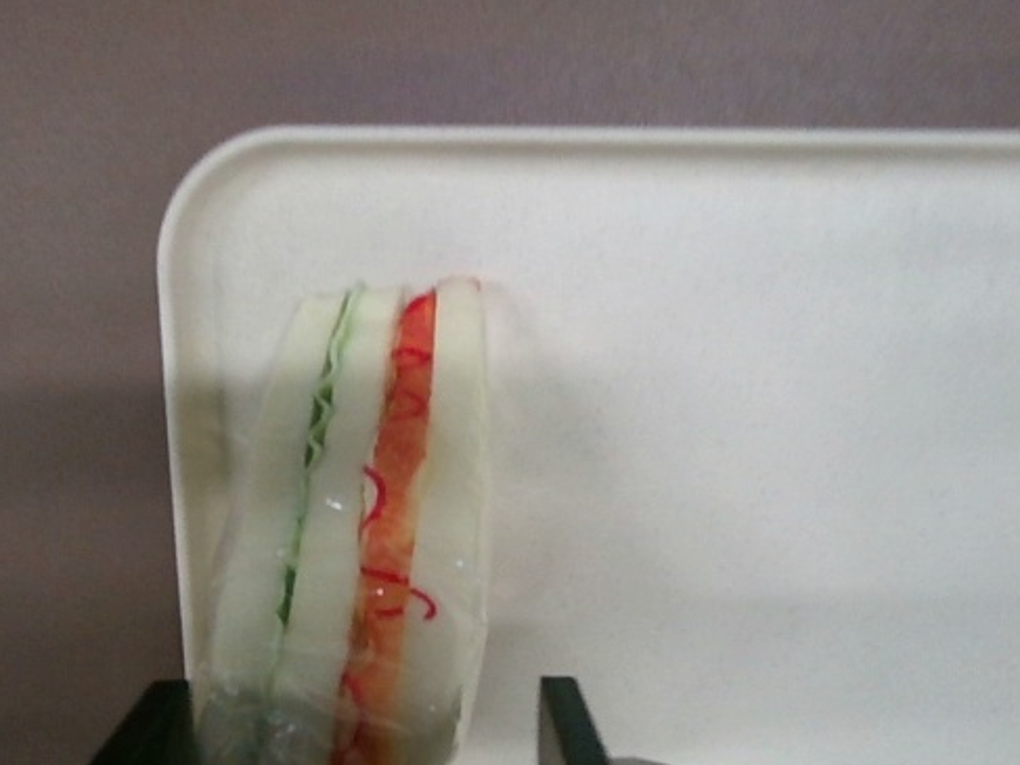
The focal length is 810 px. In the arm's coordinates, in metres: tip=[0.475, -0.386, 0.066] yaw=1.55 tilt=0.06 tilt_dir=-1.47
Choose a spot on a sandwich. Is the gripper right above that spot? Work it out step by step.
Sandwich: pixel (355, 552)
Spot straight below the gripper: (406, 698)
Offset right in the picture ≈ -0.011 m
Offset up in the picture ≈ 0.029 m
Picture right, in the arm's axes = (cos(yaw), sin(yaw)) = (cos(1.55), sin(1.55)) = (0.021, 1.000)
Picture up, in the arm's axes = (-sin(yaw), cos(yaw)) = (-1.000, 0.021)
Move = offset right · picture right + offset up · picture up = -0.011 · (0.021, 1.000) + 0.029 · (-1.000, 0.021) = (-0.029, -0.010) m
Goal = tip + move = (0.475, -0.386) + (-0.029, -0.010) = (0.446, -0.396) m
Length of the move = √((-0.029)² + (-0.010)²) = 0.031 m
Lined up (within 0.02 m)? 0.031 ≥ 0.02, so no
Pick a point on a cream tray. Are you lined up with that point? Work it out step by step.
Cream tray: pixel (799, 449)
Spot straight below the gripper: (406, 698)
Offset right in the picture ≈ 0.096 m
Offset up in the picture ≈ 0.039 m
Picture right, in the arm's axes = (cos(yaw), sin(yaw)) = (cos(1.55), sin(1.55)) = (0.021, 1.000)
Picture up, in the arm's axes = (-sin(yaw), cos(yaw)) = (-1.000, 0.021)
Move = offset right · picture right + offset up · picture up = 0.096 · (0.021, 1.000) + 0.039 · (-1.000, 0.021) = (-0.037, 0.097) m
Goal = tip + move = (0.475, -0.386) + (-0.037, 0.097) = (0.438, -0.289) m
Length of the move = √((-0.037)² + 0.097²) = 0.104 m
Lined up (within 0.02 m)? 0.104 ≥ 0.02, so no
